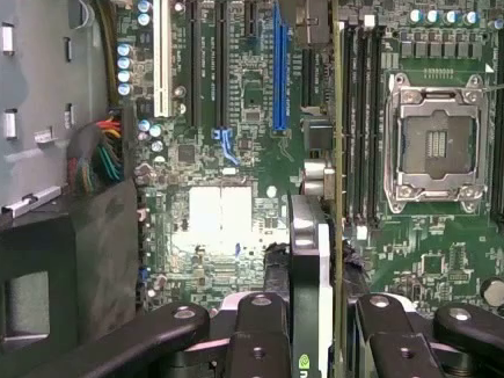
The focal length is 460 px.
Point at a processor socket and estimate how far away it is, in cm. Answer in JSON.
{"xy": [436, 125], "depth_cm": 33.3}
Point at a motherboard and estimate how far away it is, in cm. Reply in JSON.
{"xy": [448, 28], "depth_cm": 33.0}
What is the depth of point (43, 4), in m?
0.235
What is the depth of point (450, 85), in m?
0.333
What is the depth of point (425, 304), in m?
0.348
